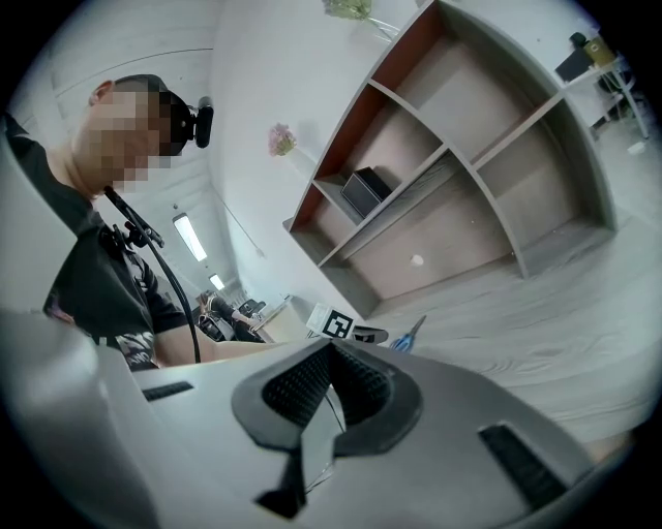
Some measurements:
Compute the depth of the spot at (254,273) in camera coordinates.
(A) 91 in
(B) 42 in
(A)
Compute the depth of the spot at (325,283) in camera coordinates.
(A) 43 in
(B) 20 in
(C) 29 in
(A)
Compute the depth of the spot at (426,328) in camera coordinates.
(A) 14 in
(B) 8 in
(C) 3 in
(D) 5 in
(A)
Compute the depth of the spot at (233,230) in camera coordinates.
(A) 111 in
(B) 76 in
(B)
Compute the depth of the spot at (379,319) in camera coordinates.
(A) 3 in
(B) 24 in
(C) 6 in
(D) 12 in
(B)
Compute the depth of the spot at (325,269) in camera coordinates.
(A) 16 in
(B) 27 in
(B)
